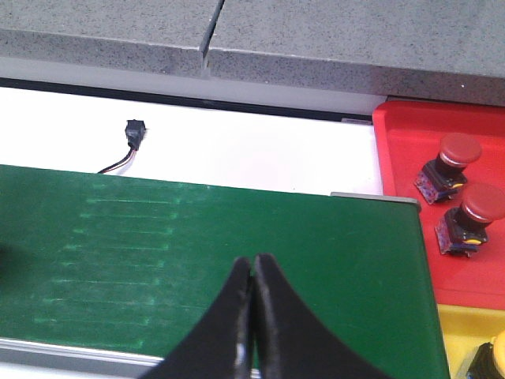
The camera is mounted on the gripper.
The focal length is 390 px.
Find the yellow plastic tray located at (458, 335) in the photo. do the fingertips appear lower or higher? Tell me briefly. The fingertips are higher in the photo.
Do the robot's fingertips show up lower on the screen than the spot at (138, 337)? No.
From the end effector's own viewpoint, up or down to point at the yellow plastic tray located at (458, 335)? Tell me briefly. Direction: down.
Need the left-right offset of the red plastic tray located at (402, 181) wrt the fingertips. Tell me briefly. 0.167 m right, roughly.
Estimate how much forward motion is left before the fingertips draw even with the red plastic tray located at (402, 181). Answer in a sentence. I'd say 0.315 m.
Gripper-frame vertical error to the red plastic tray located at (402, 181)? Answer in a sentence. It's 0.085 m down in the gripper's frame.
